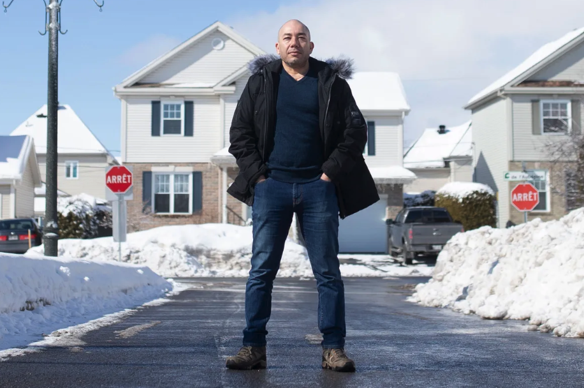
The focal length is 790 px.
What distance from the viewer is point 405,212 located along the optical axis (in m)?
26.7

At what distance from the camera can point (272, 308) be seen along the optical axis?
32.3ft

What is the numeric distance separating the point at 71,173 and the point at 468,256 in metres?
46.1

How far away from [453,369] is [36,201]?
50.8 m

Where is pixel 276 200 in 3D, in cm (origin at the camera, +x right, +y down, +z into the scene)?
(-9, 4, 459)

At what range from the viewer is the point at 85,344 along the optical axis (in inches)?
224

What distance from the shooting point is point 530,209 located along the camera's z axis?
807 inches

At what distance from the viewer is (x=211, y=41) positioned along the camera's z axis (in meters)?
32.8

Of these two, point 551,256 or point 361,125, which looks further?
point 551,256

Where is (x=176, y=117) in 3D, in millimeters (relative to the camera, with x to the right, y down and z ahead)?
(-4694, -3091, 31985)

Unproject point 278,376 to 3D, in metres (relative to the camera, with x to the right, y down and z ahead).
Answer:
(-0.07, 0.99, 4.26)

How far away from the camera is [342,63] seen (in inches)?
191

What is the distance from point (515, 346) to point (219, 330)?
2.50 metres

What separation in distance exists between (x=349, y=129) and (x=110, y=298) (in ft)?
20.8

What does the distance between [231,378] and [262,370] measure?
1.02 feet

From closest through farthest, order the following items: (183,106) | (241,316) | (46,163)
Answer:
(241,316) → (46,163) → (183,106)

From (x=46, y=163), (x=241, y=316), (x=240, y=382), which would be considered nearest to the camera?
(x=240, y=382)

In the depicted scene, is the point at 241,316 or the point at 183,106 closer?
the point at 241,316

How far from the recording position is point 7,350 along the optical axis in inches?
204

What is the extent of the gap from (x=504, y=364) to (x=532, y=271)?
14.5 feet

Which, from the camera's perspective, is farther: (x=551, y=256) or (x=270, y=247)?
(x=551, y=256)

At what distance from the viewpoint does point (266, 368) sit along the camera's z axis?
4.54 m

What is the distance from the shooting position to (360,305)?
11.0m
